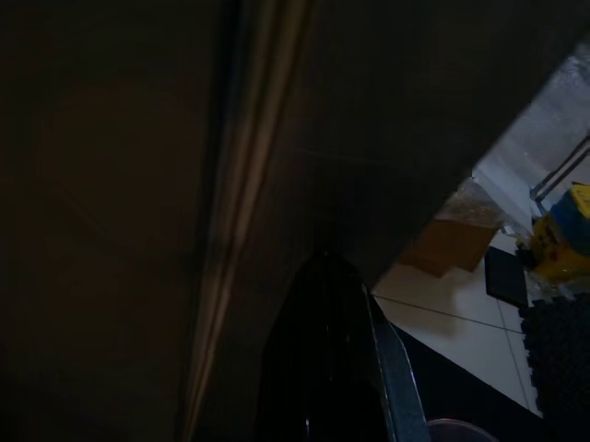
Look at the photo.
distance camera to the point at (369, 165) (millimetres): 82
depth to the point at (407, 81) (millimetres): 69
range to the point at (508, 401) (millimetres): 913
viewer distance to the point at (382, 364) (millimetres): 69
